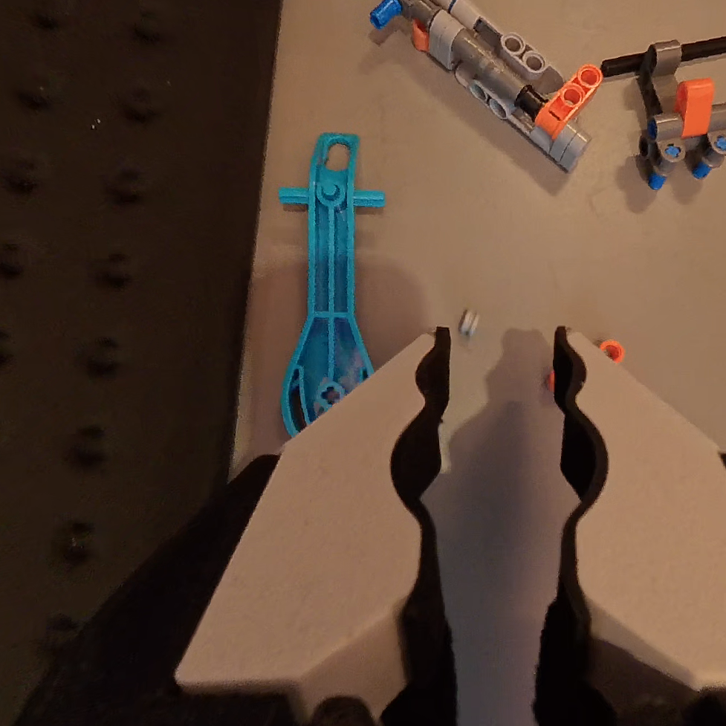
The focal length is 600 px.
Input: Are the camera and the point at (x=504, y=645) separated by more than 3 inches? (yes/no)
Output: Yes.
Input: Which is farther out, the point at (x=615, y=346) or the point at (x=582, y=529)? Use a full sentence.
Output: Of the point at (x=615, y=346) and the point at (x=582, y=529), the camera is farther from the point at (x=615, y=346).
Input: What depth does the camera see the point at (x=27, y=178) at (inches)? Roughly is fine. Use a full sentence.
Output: The point at (x=27, y=178) sits 7 inches from the camera.
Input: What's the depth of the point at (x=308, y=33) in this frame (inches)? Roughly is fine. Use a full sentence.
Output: The point at (x=308, y=33) lies at roughly 8 inches from the camera.
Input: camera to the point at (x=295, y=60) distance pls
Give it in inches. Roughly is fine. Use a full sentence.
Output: The point at (x=295, y=60) appears at a camera distance of 8 inches.
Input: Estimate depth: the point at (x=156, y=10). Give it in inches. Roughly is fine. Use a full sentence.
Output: Looking through the camera, the point at (x=156, y=10) is about 7 inches away.
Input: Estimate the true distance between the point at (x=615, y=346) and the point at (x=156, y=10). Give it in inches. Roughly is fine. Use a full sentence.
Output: In the real scene, the point at (x=615, y=346) and the point at (x=156, y=10) are separated by 6 inches, point to point.
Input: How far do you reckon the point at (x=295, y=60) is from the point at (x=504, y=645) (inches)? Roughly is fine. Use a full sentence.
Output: The real-world distance between the point at (x=295, y=60) and the point at (x=504, y=645) is approximately 7 inches.
